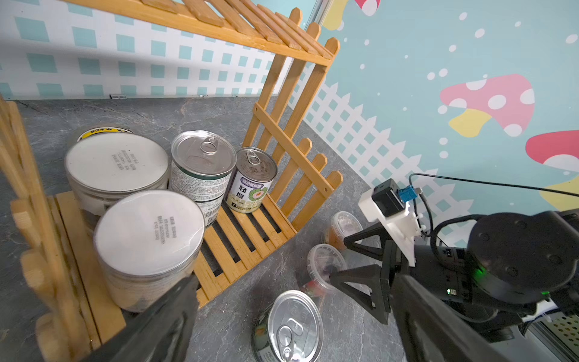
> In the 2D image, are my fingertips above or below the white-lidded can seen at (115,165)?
The fingertips appear below the white-lidded can seen at (115,165) in the 2D image.
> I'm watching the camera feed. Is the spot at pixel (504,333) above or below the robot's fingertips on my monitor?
In the camera image, the spot at pixel (504,333) is below the robot's fingertips.
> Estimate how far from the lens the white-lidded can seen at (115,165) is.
Around 0.208 m.
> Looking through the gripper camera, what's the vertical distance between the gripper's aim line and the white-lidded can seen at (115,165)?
Just 0.003 m up.
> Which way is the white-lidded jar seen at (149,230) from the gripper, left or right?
It's left for the white-lidded jar seen at (149,230).
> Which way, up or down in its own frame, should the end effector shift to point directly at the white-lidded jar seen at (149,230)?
The gripper should go down.
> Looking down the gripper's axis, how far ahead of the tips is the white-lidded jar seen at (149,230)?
I'd say 0.080 m.
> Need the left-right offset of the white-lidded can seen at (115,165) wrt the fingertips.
Looks like 0.182 m to the left.
